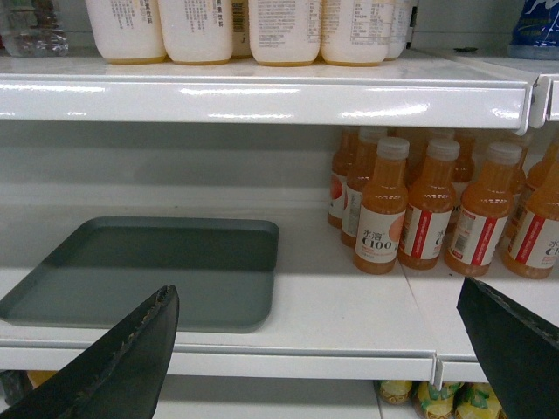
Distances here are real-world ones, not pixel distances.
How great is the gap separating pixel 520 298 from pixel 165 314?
53.1 cm

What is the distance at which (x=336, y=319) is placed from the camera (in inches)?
17.25

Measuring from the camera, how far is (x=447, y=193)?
1.570 feet

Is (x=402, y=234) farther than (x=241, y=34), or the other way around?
(x=402, y=234)

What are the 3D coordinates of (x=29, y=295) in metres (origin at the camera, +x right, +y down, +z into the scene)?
(-0.347, 0.108, 0.467)

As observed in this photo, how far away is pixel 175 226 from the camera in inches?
24.52

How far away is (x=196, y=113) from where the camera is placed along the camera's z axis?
0.26m

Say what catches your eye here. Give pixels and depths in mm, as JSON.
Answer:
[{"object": "orange drink bottles", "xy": [428, 214], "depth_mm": 482}]

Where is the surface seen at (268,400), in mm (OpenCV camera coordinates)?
(-34, 336, 633)

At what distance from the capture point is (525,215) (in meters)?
0.48

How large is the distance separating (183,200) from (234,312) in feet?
1.02

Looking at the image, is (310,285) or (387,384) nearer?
(310,285)

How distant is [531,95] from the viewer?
247mm

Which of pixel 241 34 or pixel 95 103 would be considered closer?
pixel 95 103

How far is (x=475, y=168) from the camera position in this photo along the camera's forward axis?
497 millimetres

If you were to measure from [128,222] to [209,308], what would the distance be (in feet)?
0.92

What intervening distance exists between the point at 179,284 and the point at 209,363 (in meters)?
0.13

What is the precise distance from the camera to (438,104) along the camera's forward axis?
0.837 ft
